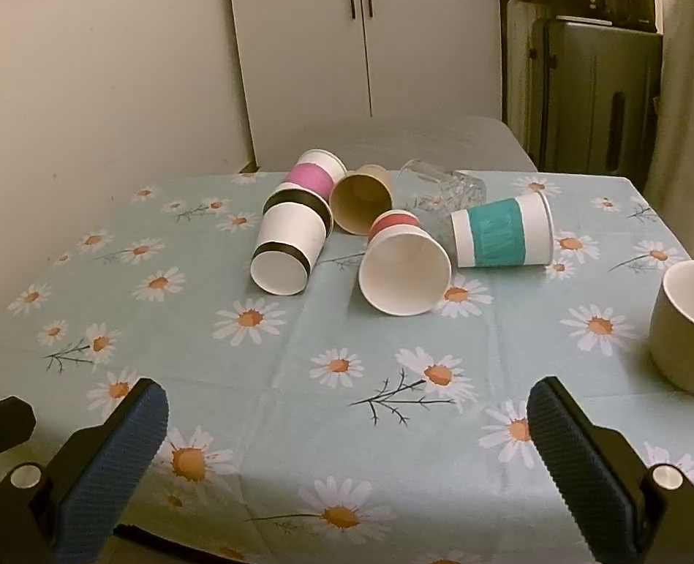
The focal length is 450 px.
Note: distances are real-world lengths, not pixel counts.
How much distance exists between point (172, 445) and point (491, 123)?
93.5 cm

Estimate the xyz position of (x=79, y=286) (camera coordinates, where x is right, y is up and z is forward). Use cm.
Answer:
(-31.4, -0.8, 46.3)

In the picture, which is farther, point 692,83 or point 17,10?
point 692,83

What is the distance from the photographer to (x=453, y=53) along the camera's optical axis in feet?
4.683

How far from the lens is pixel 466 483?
0.241 metres

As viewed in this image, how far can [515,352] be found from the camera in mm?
326

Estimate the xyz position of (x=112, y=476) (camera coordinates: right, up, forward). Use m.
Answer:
(-0.050, -0.042, 0.080)

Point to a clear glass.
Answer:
[442,192]

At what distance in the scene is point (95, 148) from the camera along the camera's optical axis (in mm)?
929

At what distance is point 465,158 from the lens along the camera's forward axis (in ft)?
2.539

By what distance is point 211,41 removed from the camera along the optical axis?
4.599 feet

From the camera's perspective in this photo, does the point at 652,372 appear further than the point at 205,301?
No

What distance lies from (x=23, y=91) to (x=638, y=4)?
150.4 cm

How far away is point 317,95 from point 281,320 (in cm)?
143.2

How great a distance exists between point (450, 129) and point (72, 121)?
2.814 feet

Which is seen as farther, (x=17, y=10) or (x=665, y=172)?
(x=665, y=172)

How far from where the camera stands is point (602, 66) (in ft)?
3.029

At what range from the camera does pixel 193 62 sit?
1311 mm
